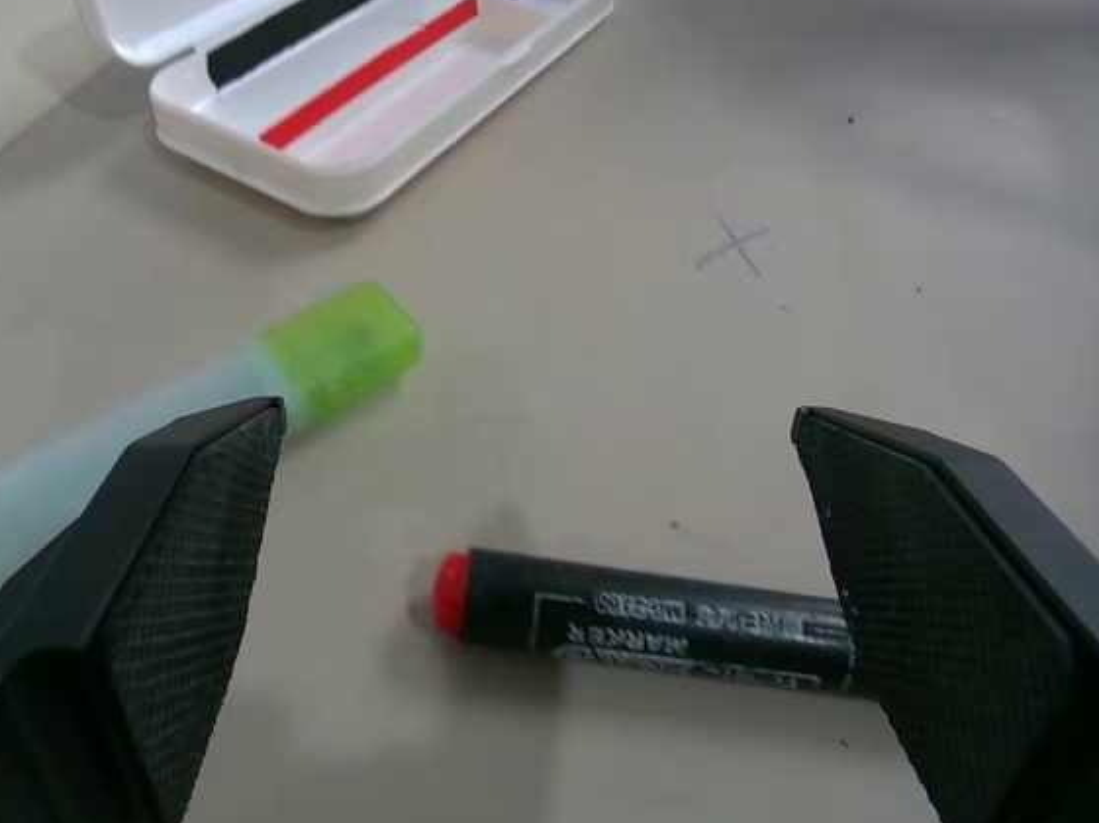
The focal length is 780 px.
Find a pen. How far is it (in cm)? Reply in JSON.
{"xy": [655, 618], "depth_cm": 16.0}
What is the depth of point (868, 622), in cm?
8.4
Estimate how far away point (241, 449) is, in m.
0.088
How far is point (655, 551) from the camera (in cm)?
18.6
